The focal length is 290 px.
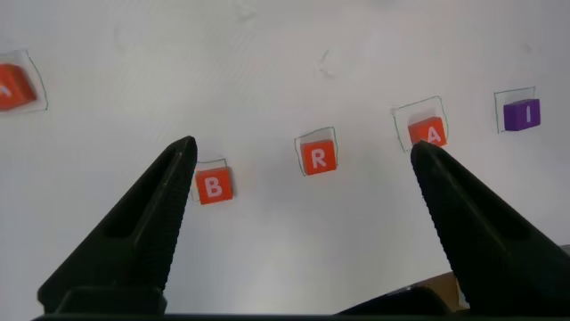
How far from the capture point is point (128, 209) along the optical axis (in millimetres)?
85

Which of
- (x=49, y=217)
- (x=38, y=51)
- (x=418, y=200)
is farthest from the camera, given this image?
(x=418, y=200)

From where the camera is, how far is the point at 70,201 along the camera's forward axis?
0.259m

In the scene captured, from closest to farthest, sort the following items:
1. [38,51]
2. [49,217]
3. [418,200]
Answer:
[38,51]
[49,217]
[418,200]

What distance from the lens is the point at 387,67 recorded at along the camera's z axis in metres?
0.287

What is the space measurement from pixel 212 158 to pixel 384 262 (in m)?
0.222

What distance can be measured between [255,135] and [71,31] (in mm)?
177

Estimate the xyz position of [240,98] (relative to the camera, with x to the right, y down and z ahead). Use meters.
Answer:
(-0.037, -0.057, 0.269)

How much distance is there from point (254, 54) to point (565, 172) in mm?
396

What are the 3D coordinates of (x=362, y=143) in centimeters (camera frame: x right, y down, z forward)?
(8.6, -1.7, 29.6)

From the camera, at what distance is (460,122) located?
31.1 centimetres

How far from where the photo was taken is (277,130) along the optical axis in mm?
279

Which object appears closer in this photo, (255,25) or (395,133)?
(255,25)

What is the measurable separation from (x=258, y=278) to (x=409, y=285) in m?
0.179

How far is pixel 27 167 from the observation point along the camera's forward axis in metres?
0.249

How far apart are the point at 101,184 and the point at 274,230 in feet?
0.557

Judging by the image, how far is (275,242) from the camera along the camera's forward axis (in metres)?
0.298

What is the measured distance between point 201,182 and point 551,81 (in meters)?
0.398

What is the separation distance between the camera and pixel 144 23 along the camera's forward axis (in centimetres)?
24.6

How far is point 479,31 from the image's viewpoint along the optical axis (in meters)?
0.297

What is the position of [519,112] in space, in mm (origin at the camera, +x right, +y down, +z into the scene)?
(257, -50, 305)

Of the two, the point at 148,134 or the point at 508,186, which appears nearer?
the point at 148,134

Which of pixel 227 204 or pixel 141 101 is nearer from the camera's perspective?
pixel 141 101
